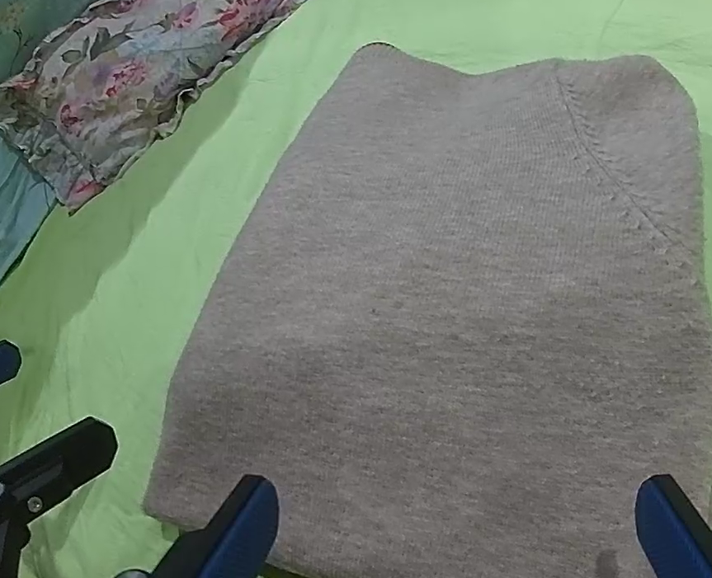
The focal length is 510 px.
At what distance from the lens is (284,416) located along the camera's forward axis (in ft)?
0.610

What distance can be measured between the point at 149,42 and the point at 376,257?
525 mm

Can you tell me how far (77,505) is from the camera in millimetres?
279

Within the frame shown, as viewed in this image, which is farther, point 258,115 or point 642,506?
point 258,115

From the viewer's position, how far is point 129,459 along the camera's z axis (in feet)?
0.913

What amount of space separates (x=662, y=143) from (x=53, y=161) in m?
0.673

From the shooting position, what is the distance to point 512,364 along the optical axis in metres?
0.160

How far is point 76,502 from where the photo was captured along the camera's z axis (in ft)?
0.920

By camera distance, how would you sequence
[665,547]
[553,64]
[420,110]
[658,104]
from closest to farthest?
[665,547]
[658,104]
[553,64]
[420,110]

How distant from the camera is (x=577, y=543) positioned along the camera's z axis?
0.420ft

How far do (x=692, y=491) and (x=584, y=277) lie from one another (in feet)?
0.268

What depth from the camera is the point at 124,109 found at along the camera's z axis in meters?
0.553

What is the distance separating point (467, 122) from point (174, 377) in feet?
0.627

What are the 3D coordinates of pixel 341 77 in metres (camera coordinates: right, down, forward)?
(-0.015, -0.148, 0.336)

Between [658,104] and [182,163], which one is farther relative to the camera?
[182,163]

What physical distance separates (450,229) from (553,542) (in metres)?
0.122

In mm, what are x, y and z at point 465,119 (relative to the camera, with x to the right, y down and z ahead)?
(55, -90, 254)

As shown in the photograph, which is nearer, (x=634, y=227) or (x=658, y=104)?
(x=634, y=227)

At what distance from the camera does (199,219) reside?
1.333 ft

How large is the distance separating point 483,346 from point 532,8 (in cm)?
33.9

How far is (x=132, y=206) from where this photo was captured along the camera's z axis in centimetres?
49.5

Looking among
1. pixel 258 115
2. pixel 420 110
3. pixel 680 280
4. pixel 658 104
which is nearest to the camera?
pixel 680 280

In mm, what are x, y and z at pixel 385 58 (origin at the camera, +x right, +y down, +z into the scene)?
(15, -163, 333)
